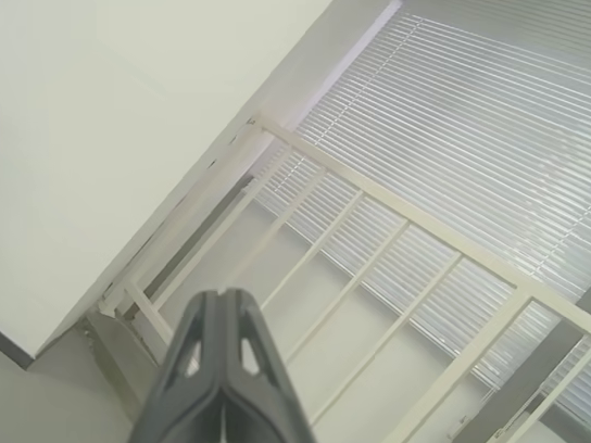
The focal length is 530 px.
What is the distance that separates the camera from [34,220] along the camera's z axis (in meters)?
1.257

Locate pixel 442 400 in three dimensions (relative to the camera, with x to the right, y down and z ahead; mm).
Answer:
(292, 358, 1111)

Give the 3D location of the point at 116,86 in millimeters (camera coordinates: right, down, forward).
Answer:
(-425, -323, 1235)

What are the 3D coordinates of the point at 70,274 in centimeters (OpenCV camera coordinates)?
(-56.0, 13.4, 128.7)

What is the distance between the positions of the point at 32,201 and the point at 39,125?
0.615 ft

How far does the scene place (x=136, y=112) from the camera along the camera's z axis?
125.0cm

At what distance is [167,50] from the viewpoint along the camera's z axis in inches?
48.87

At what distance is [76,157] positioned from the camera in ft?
4.094

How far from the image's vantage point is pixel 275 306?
54.56 inches

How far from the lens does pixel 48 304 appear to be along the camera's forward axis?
1.283 meters

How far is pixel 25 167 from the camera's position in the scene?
1236 millimetres

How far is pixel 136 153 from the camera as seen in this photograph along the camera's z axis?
1.268 meters

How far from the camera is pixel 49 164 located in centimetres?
124.2
